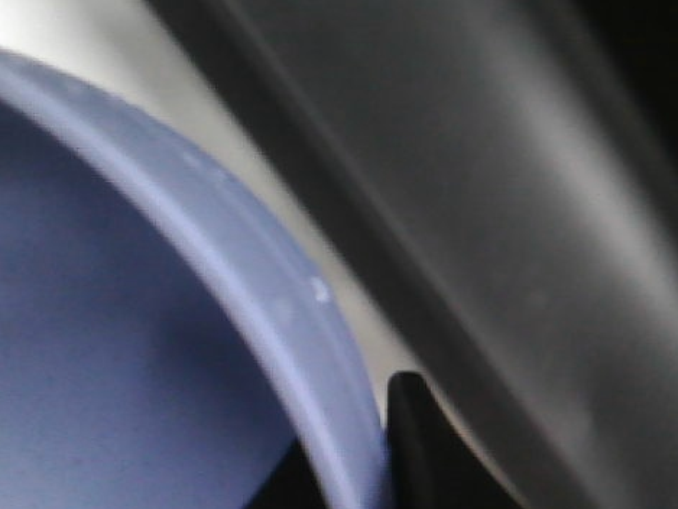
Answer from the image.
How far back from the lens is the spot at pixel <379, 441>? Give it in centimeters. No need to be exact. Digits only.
10

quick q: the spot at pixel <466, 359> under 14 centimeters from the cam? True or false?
False.

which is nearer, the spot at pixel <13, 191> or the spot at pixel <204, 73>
spot at pixel <13, 191>

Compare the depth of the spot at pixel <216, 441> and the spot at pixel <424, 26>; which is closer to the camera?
spot at pixel <216, 441>

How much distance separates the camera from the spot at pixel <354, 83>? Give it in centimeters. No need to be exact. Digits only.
23

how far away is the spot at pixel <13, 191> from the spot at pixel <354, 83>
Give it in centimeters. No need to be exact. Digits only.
13

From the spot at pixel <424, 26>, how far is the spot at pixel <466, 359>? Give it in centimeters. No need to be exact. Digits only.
11

